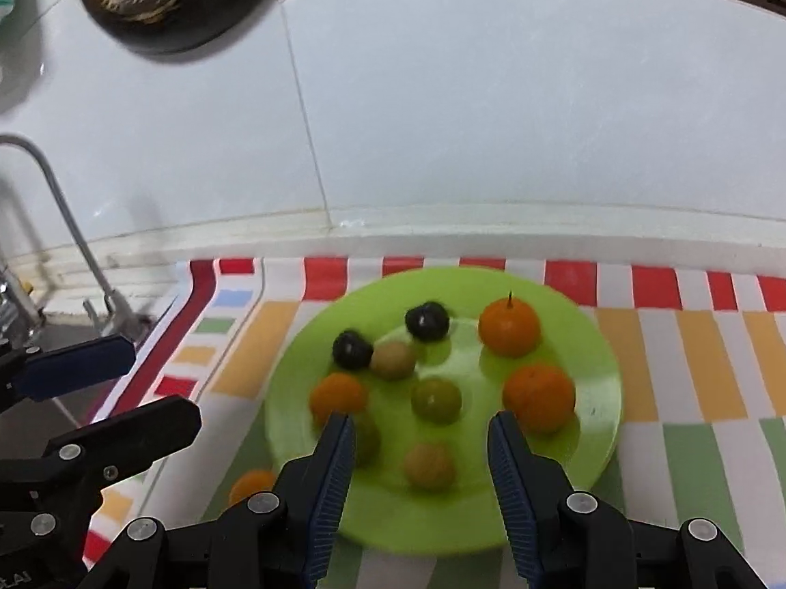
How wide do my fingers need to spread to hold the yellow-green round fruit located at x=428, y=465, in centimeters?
Roughly 2.6 centimeters.

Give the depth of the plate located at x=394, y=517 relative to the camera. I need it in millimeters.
192 millimeters.

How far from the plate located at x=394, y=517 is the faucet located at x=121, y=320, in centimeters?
Close to 33.7 centimeters.

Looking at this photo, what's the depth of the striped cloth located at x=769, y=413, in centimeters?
The depth is 20.8 centimeters.

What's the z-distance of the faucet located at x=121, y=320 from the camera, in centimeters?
It's 34.3 centimeters away.

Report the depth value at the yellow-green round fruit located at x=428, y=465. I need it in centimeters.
I'd say 20.0 centimeters.

